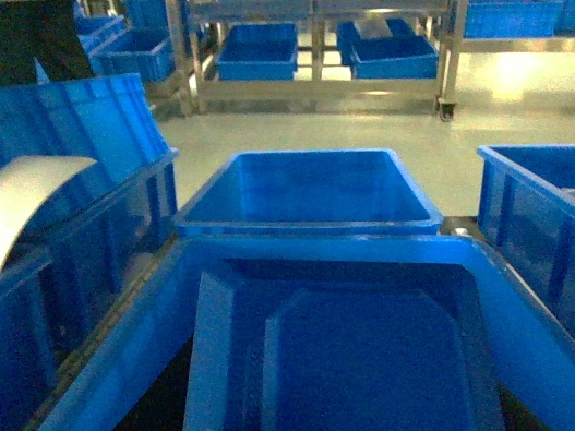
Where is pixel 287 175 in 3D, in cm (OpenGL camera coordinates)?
(0.1, 8.3, -92.1)

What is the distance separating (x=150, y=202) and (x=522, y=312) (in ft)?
2.068

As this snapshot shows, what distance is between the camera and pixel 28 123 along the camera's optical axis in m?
0.533

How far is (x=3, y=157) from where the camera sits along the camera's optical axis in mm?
507

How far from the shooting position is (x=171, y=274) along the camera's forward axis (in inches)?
16.56

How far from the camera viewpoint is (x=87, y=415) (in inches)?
10.00

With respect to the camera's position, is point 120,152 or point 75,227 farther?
point 120,152

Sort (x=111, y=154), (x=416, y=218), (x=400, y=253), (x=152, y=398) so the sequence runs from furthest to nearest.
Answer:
(x=111, y=154), (x=416, y=218), (x=400, y=253), (x=152, y=398)

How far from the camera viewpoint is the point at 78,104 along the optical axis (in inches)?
24.96

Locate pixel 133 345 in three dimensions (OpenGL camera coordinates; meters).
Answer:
(-0.114, -0.097, -0.324)

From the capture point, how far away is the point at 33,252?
454 mm

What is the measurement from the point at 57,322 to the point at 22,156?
19.6cm

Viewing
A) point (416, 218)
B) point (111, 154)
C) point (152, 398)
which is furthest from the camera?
point (111, 154)

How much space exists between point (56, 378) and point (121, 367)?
0.256m

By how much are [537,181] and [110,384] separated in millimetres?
618

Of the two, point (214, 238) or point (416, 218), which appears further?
point (416, 218)

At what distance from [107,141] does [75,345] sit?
12.10 inches

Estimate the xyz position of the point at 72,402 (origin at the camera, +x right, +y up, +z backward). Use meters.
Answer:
(-0.125, -0.109, -0.252)

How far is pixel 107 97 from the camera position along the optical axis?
71.6 cm

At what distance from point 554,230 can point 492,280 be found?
0.853 ft

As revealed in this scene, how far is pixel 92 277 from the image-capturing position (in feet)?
1.921

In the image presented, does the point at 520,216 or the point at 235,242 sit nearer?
the point at 235,242

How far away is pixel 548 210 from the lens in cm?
61.4
